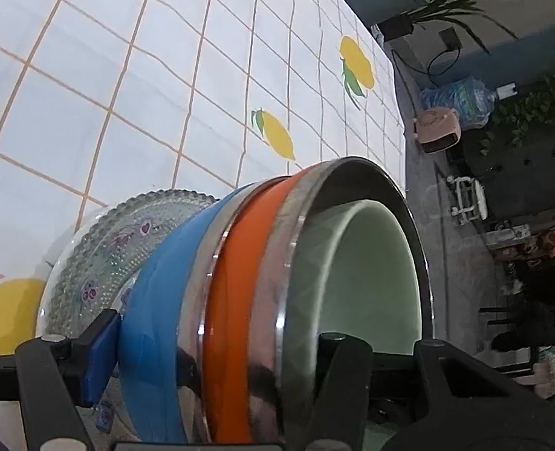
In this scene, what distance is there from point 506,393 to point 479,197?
2704 millimetres

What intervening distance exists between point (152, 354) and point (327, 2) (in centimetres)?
48.2

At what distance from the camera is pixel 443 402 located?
0.242 feet

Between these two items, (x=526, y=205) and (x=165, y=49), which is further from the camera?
(x=526, y=205)

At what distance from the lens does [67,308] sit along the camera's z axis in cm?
15.6

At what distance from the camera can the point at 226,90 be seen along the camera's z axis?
0.284 metres

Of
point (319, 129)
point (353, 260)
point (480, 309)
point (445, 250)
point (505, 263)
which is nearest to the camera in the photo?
point (353, 260)

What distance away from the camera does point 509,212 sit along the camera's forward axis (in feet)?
10.457

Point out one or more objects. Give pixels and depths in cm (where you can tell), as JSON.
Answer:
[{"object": "patterned glass plate", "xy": [99, 249]}, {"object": "pale green bowl", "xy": [369, 267], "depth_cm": 17.4}, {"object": "blue-banded steel bowl", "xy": [160, 290], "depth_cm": 11.7}, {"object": "orange-banded steel bowl", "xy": [236, 284], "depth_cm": 10.6}]

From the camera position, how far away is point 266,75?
0.330 m

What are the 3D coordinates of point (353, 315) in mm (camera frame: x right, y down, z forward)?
(31, 36, 179)

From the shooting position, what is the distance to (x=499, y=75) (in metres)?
2.280

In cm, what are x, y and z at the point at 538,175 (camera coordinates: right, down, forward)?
(178.9, -31.6, 268.4)

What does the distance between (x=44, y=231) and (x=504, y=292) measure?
4.591 m

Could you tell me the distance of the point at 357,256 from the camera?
6.70 inches

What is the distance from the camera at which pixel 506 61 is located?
2182 millimetres

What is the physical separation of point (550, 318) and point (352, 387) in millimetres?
3060

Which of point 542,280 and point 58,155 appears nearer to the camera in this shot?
point 58,155
